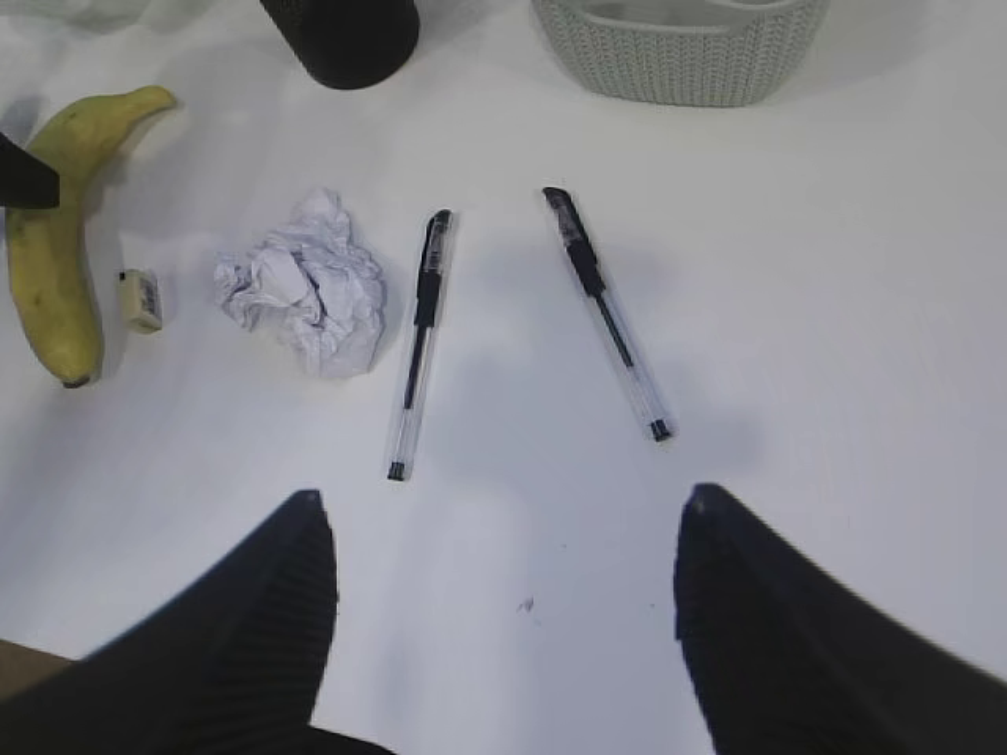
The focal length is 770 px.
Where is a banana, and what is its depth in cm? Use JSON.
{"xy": [82, 137], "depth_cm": 47.7}
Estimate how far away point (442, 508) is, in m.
0.384
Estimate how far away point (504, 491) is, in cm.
38.0
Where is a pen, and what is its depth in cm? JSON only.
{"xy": [645, 400], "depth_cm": 37.9}
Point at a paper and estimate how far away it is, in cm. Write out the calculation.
Position in the image: (306, 283)
Endpoints: (267, 235), (363, 371)
Span in pixels = sqrt((363 - 267)^2 + (371 - 235)^2) = 166 px
Real span: about 9.2 cm
Distance from the camera = focal length * real span / span in pixels = 770 * 9.2 / 166 = 42.7 cm
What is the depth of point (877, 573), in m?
0.334
